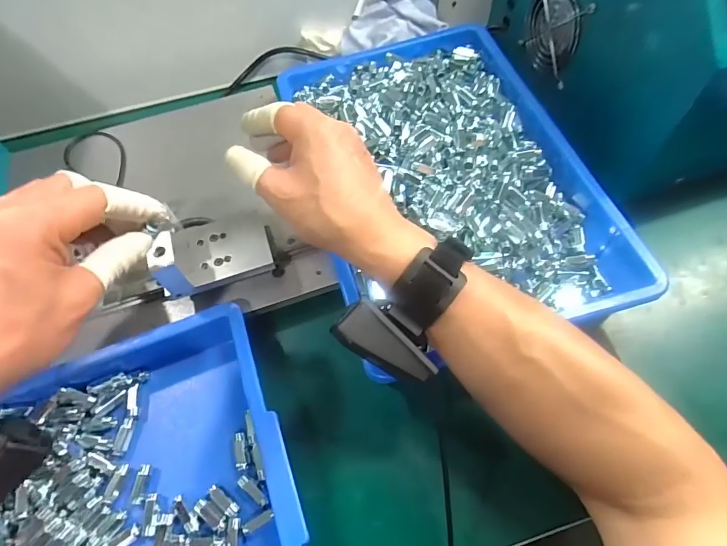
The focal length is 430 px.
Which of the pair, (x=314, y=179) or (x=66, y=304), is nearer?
(x=66, y=304)

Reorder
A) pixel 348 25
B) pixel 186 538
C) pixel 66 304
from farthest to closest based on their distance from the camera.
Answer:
1. pixel 348 25
2. pixel 186 538
3. pixel 66 304

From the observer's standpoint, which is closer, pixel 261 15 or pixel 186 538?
pixel 186 538

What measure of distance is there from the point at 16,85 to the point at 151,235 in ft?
1.209

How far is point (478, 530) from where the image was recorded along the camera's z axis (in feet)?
1.031

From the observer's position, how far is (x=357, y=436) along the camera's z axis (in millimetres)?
354

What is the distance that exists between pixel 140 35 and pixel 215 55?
8.6 centimetres

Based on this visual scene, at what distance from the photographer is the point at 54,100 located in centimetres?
51.4

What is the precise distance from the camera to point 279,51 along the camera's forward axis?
0.551m

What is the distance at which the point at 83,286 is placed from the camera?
0.785 ft

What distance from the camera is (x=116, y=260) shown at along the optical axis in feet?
0.862

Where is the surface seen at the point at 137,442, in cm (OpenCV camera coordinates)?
(-18.5, 13.9, 35.5)

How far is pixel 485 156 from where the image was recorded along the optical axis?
0.414 metres

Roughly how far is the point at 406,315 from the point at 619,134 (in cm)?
35.1

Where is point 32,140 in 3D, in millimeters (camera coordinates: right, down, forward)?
(-394, -157, 518)

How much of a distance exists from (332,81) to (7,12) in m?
0.337

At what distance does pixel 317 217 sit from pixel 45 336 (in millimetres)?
160

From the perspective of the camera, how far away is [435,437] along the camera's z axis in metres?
0.345

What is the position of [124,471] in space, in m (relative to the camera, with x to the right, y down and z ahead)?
(-0.186, 0.154, 0.338)

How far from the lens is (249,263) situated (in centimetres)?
36.7

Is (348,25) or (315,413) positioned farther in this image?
(348,25)

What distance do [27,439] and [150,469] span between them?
0.432 feet

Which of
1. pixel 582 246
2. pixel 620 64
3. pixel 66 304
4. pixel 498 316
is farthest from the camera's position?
pixel 620 64
